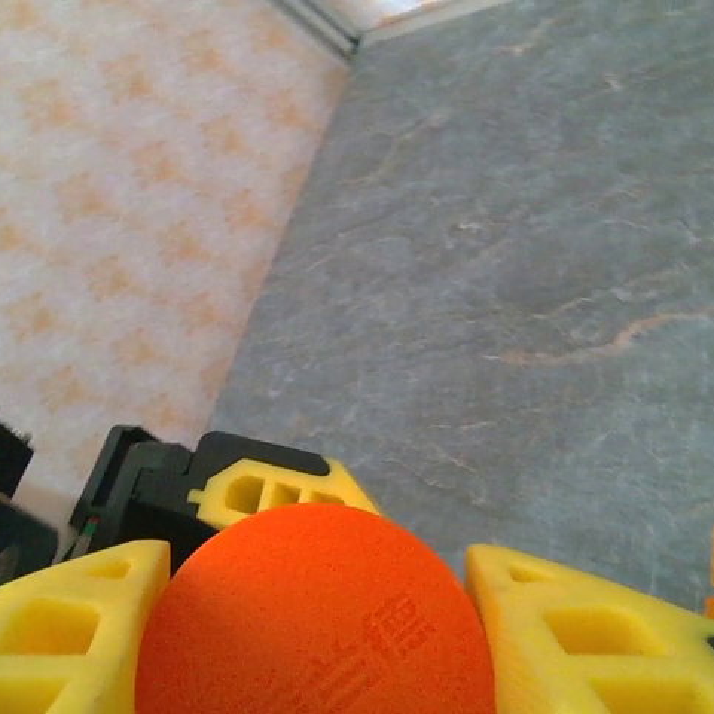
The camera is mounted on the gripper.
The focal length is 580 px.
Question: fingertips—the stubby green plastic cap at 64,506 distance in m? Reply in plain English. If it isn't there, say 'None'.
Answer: None

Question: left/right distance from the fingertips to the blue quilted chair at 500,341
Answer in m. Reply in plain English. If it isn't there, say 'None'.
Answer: None

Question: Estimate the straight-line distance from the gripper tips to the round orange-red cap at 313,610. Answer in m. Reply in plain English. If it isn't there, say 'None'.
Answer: Distance from the fingertips to the round orange-red cap at 313,610: 0.019 meters.

